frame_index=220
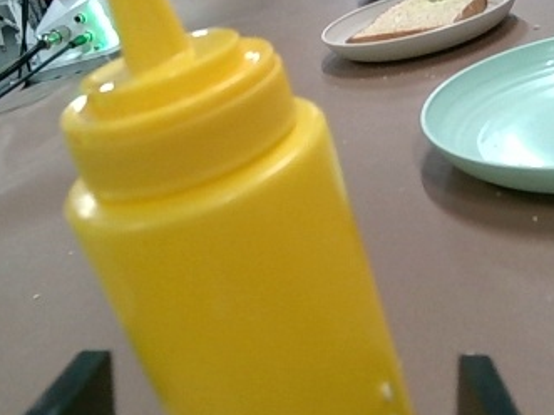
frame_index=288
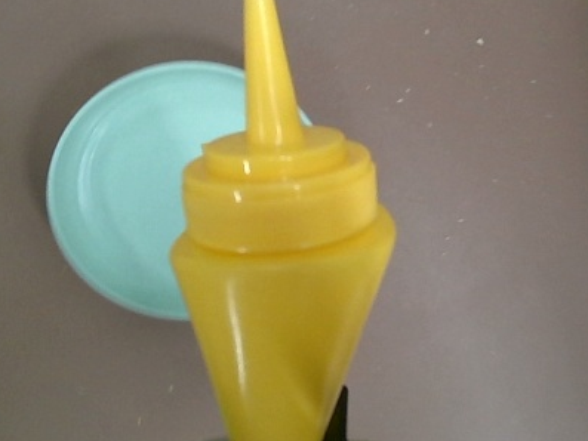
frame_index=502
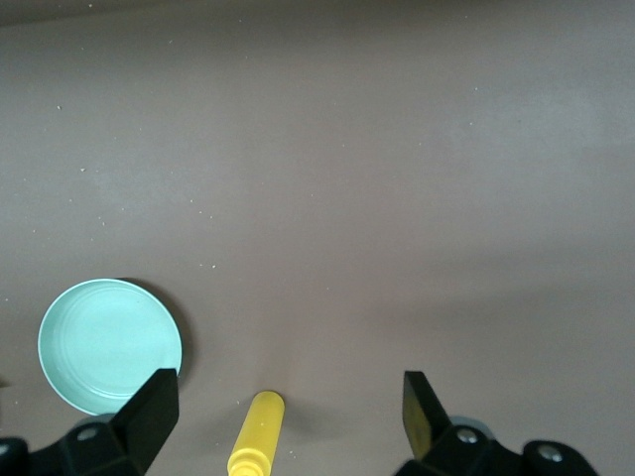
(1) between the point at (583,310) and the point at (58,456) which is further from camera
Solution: the point at (583,310)
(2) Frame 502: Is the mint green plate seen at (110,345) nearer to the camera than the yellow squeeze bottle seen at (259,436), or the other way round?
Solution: the yellow squeeze bottle
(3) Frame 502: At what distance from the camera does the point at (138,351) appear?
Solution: 54.4 centimeters
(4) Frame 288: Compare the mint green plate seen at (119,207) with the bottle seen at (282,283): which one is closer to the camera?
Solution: the bottle
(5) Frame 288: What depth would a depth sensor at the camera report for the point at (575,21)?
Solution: 44.7 centimeters
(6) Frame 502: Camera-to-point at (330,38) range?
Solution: 50.5 centimeters
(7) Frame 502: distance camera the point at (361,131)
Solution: 51.6 centimeters
